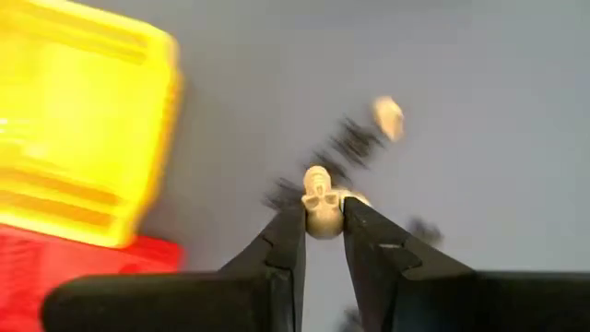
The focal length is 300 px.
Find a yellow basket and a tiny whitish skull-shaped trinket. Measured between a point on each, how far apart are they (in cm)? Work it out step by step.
Yellow basket: at (90, 77), depth ≈ 20.2 cm
Tiny whitish skull-shaped trinket: at (320, 199), depth ≈ 10.0 cm
Offset across the image ≈ 16.4 cm
Depth offset = 20.2 - 10.0 = 10.2 cm
Distance = √(offset across the image² + depth offset²) = √(16.4² + 10.2²) = 19.3 cm
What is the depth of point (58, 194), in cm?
18.3
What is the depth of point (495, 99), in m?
0.211
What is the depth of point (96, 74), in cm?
20.2
